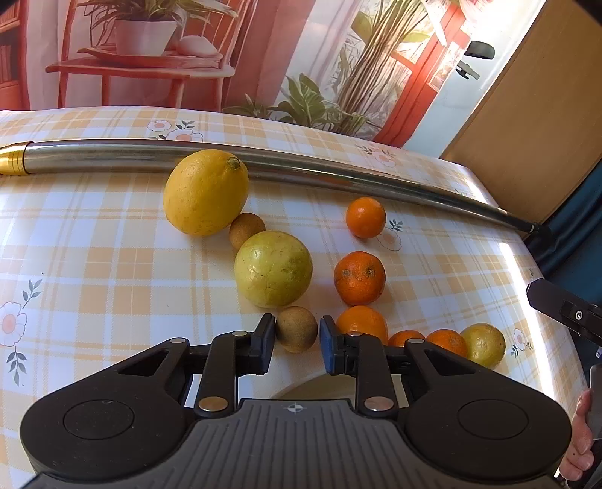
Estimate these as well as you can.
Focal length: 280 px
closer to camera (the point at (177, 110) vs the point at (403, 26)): point at (177, 110)
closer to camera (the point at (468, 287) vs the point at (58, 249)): point at (58, 249)
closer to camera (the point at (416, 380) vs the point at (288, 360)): point at (416, 380)
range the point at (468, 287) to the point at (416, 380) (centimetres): 25.1
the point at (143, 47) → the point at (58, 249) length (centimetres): 52.4
